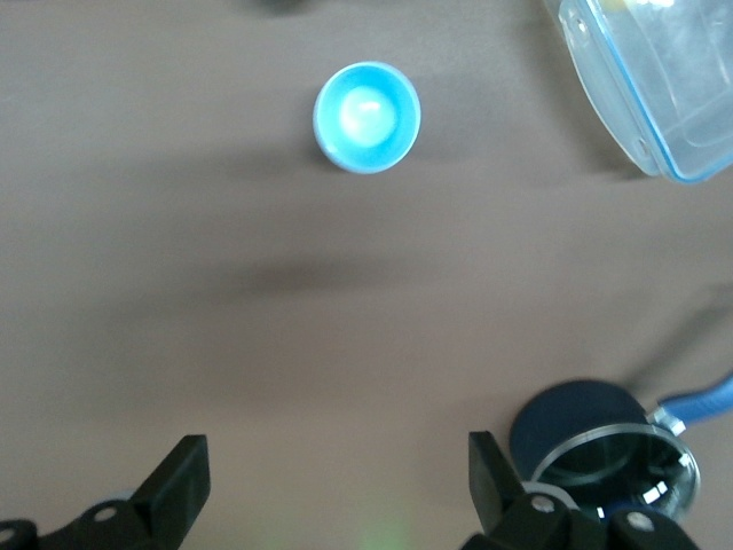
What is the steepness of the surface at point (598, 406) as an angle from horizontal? roughly 89 deg
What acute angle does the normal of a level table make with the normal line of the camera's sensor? roughly 21 deg
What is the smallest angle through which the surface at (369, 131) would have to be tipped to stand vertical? roughly 88 deg
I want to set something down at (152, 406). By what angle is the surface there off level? roughly 0 deg
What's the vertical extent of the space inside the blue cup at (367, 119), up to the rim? roughly 0.044 metres
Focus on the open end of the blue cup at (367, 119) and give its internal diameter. roughly 0.077 metres
